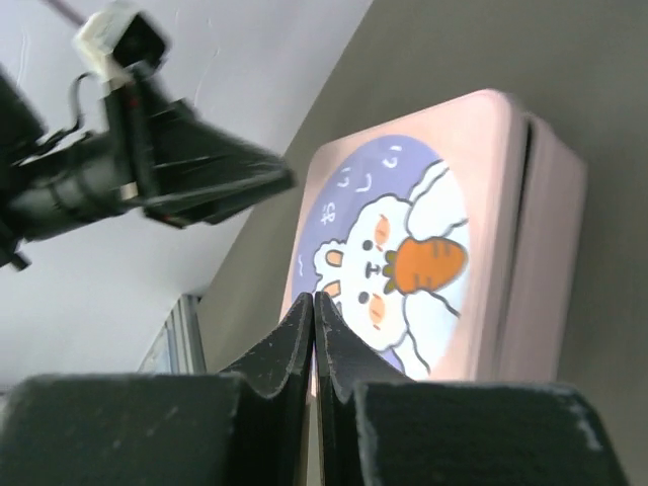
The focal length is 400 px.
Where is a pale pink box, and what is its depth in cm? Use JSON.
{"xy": [439, 223], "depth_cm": 20.5}
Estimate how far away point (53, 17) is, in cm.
40.8
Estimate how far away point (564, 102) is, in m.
0.234
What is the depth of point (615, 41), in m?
0.220
